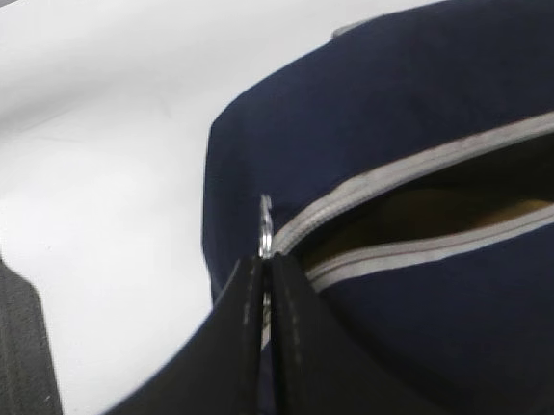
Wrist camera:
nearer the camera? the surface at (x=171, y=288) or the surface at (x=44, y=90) the surface at (x=171, y=288)
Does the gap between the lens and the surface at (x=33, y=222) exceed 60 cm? no
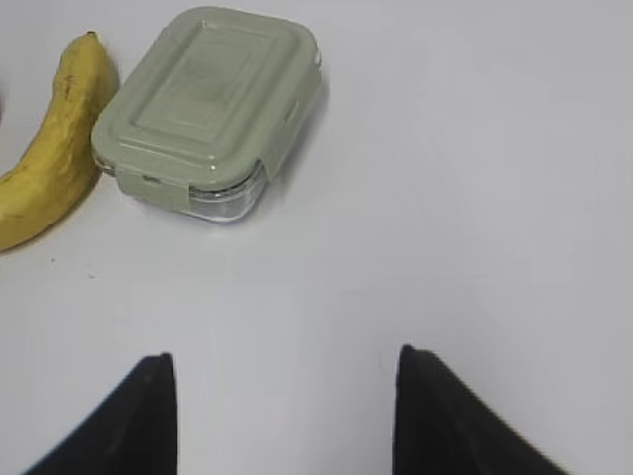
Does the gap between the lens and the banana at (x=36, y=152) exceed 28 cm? yes
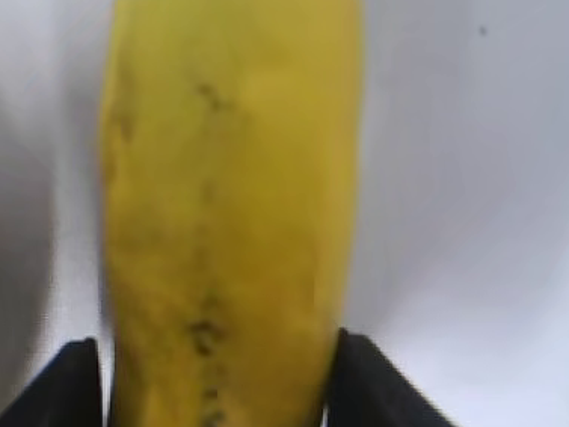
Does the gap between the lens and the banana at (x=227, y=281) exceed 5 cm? yes
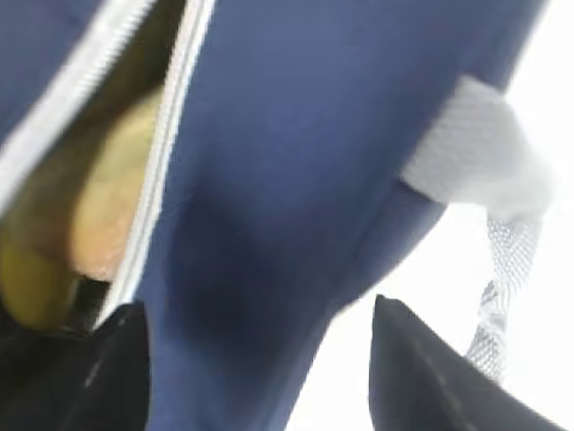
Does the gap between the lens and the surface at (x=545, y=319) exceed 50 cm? no
